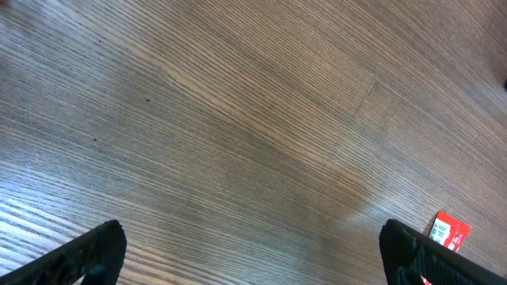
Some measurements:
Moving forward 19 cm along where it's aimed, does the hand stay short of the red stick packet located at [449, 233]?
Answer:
no
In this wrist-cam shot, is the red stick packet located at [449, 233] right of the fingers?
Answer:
yes
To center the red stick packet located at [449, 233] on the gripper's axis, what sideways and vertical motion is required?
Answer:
right by 23.0 cm / down by 15.5 cm
